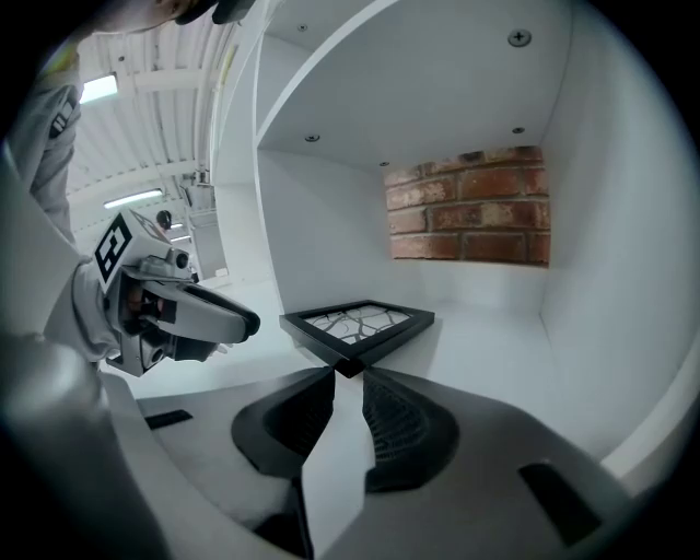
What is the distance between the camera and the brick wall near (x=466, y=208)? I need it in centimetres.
about 26.1 cm

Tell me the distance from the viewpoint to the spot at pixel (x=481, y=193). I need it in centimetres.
about 23.2 cm

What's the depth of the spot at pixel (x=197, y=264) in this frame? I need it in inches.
about 87.1 in

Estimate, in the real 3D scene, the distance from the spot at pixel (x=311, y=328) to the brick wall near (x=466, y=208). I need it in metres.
about 0.336 m

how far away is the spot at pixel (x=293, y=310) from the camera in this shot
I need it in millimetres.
about 180 mm

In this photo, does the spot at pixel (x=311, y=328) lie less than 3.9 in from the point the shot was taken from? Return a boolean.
false

